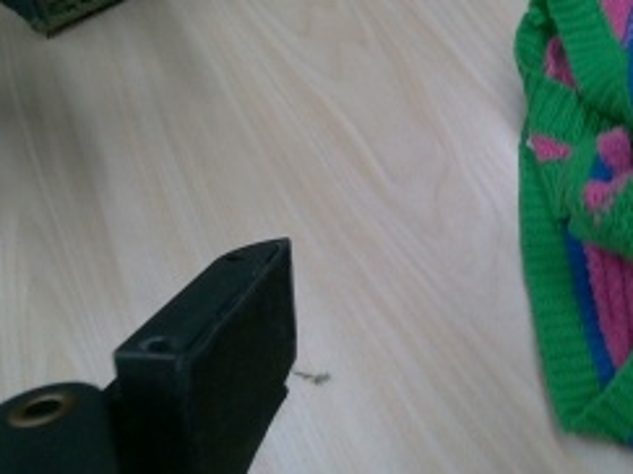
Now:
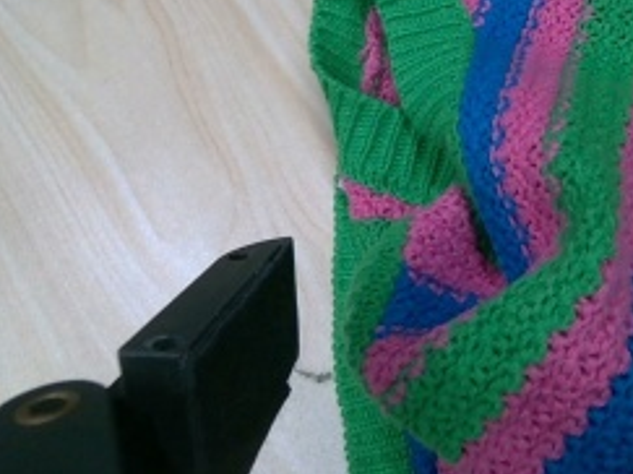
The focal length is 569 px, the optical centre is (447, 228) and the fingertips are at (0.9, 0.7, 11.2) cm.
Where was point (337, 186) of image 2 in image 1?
[523, 148]
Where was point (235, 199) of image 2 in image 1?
[447, 159]
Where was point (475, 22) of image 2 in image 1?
[622, 46]
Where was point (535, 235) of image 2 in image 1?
out of view
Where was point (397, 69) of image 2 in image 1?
[575, 67]
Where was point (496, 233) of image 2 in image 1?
out of view
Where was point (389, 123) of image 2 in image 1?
[569, 99]
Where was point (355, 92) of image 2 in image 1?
[548, 80]
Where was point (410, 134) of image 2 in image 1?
[581, 106]
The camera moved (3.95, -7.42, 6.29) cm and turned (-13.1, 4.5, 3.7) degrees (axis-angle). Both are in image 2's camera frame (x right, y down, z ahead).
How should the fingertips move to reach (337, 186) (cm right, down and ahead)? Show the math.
Same point in image 1: (523, 148)
Lens distortion: small
Without the rotation = (523, 148) rotated by (13.1, -4.5, -3.7) degrees = (471, 6)
Shift in y = 6 − 186 = -180 px
Pixels from centre = 6 − 228 = -222 px
Depth = (focal length × move down − pixels from centre × move ahead) / shift = (569 × (-7.42) − (-222) × 6.29) / (-180) = (-4221.98 − (-1396.38)) / (-180) = -2825.6 / (-180) = 15.7 cm
Right of the camera = (x − centre x) × depth / focal length = (337 − 447) × 15.7 / 569 = -3.0 cm
Down from the camera = (y − centre y) × depth / focal length = (186 − 228) × 15.7 / 569 = -1.2 cm
Offset = (right, down, depth) − fingertips = (-3.0, -1.2, 15.7) − (0.9, 0.7, 11.2) = (-3.9, -1.9, 4.5) cm
Between the fingers? no
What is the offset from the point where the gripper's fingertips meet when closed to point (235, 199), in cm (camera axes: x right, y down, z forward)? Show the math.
Same point in image 1: (447, 159)
Lens distortion: small
Without the rotation = (447, 159) rotated by (13.1, -4.5, -3.7) degrees = (392, 22)
Shift in y = 22 − 199 = -177 px
Pixels from centre = 22 − 228 = -206 px
Depth = (focal length × move down − pixels from centre × move ahead) / shift = (569 × (-7.42) − (-206) × 6.29) / (-177) = (-4221.98 − (-1295.74)) / (-177) = -2926.24 / (-177) = 16.5 cm
Right of the camera = (x − centre x) × depth / focal length = (235 − 447) × 16.5 / 569 = -6.1 cm
Down from the camera = (y − centre y) × depth / focal length = (199 − 228) × 16.5 / 569 = -0.8 cm
Offset = (right, down, depth) − fingertips = (-6.1, -0.8, 16.5) − (0.9, 0.7, 11.2) = (-7.0, -1.5, 5.3) cm
Between the fingers? no
